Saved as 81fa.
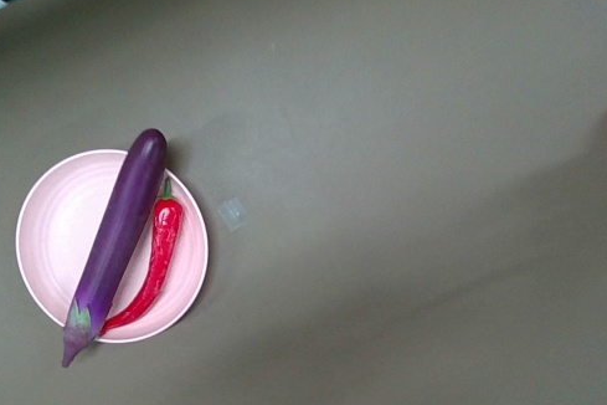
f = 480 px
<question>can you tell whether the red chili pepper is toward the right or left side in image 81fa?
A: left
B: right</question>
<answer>A: left</answer>
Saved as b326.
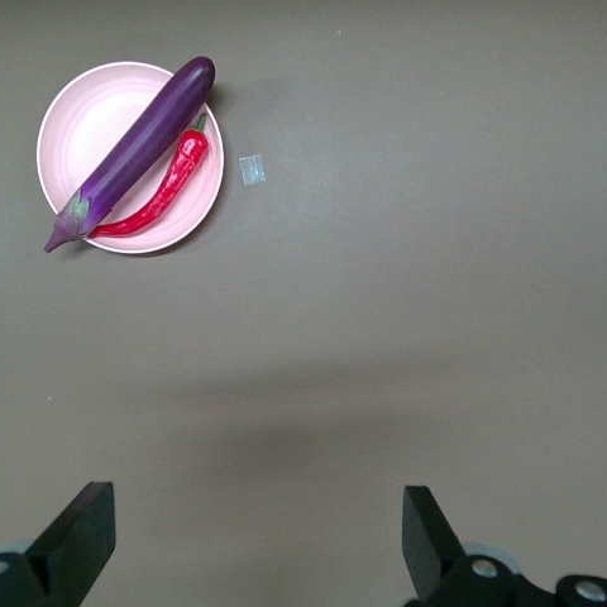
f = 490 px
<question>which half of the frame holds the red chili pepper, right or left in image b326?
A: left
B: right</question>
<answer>A: left</answer>
